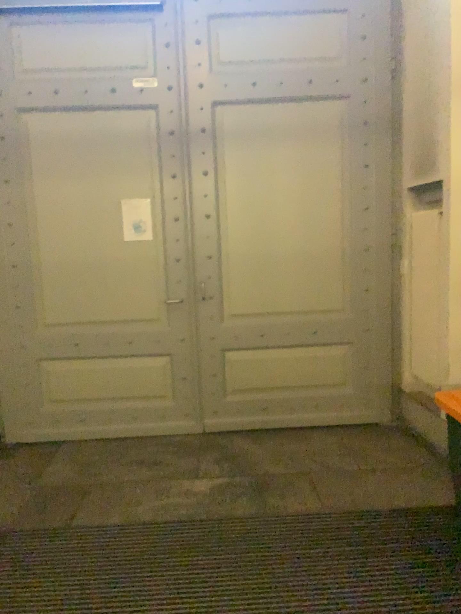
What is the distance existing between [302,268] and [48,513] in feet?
7.73

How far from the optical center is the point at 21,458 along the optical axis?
144 inches

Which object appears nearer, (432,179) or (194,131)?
(432,179)

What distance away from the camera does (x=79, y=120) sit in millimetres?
3727

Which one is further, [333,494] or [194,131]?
[194,131]

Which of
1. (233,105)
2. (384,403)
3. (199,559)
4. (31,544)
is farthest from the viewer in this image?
(384,403)

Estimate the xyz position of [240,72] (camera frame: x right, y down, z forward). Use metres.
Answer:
(0.08, -1.65, 3.71)

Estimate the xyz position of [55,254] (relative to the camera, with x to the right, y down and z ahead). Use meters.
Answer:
(-1.30, -0.34, 3.84)

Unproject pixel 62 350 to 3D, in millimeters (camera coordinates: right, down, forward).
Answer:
(-1274, 381, 3928)

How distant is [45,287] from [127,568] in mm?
2189

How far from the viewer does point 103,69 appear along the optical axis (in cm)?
369

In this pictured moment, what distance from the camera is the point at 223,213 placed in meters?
3.83

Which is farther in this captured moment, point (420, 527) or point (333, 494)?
point (333, 494)

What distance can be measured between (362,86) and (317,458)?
8.71ft

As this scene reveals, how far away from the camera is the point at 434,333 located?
351cm

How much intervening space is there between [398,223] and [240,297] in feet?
4.28

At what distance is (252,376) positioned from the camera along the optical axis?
3986 millimetres

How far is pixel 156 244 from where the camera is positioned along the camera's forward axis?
12.6 ft

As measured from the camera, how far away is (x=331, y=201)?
384 cm

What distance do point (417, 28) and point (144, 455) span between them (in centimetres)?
352

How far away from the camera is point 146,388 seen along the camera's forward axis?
3.98 m

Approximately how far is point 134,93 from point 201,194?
86 centimetres

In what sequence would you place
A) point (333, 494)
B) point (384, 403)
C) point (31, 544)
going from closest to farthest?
point (31, 544)
point (333, 494)
point (384, 403)
